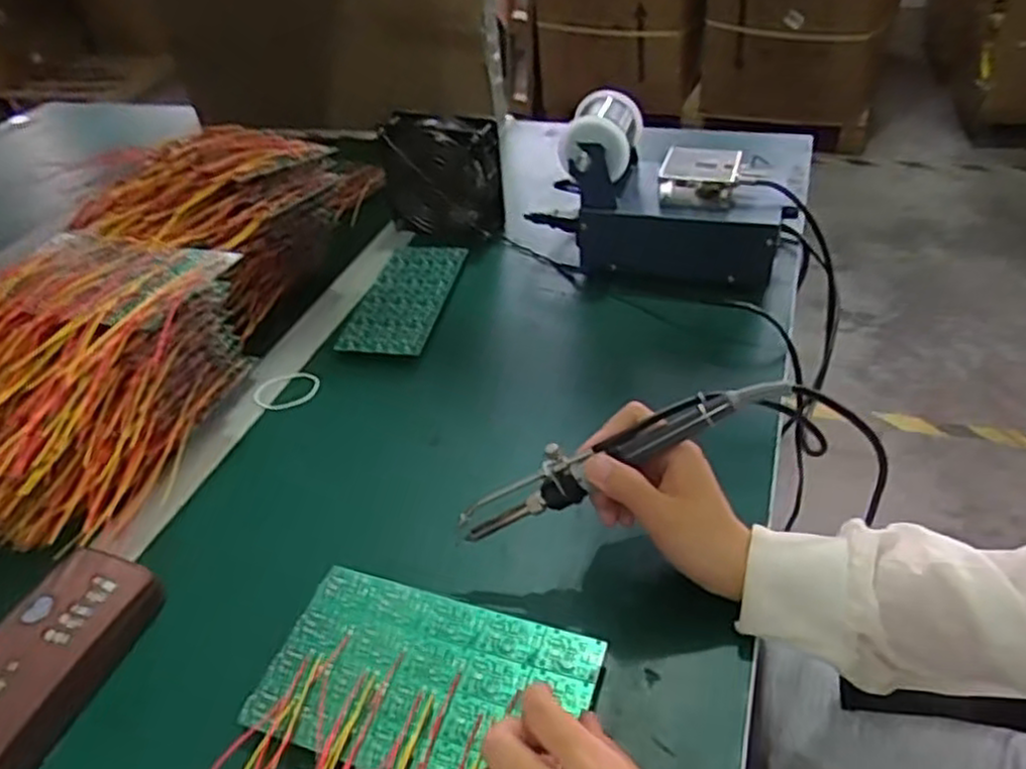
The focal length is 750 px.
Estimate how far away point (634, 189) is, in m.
0.624
